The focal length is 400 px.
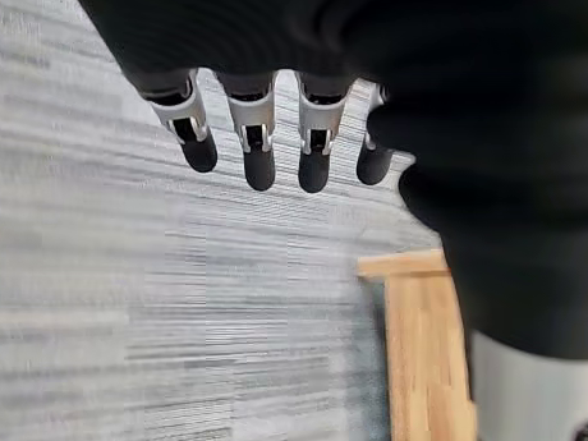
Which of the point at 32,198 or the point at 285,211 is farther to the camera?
the point at 285,211

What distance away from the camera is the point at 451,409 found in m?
0.578

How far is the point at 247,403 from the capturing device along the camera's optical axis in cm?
59.2

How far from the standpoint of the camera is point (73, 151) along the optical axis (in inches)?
20.08

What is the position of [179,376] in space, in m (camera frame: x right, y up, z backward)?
(-0.157, -0.215, -0.548)

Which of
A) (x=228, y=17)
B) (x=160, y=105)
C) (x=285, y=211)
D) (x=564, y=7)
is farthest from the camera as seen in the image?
(x=285, y=211)

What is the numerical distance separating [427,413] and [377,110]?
2.182 ft

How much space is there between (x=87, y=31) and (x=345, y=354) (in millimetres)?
611

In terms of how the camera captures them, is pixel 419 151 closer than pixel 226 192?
Yes

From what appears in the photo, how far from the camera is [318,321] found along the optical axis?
2.148ft

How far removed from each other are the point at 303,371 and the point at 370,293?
17.9 cm

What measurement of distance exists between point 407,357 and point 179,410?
1.215 ft

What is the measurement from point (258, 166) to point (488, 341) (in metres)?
0.135

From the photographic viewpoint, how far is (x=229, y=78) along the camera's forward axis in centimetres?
12.2

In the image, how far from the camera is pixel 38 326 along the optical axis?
476 millimetres

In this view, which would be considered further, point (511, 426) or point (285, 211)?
point (285, 211)

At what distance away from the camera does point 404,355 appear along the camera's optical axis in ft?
2.209

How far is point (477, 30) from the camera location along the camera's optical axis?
1.90 inches

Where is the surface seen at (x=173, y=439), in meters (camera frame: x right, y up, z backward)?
(-0.164, -0.297, -0.540)

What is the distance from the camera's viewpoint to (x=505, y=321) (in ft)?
0.222

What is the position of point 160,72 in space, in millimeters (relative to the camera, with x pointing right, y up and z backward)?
(-29, 33, -89)

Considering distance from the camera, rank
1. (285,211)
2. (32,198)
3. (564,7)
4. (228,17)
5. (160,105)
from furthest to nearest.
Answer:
(285,211)
(32,198)
(160,105)
(228,17)
(564,7)

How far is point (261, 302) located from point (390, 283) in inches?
9.67
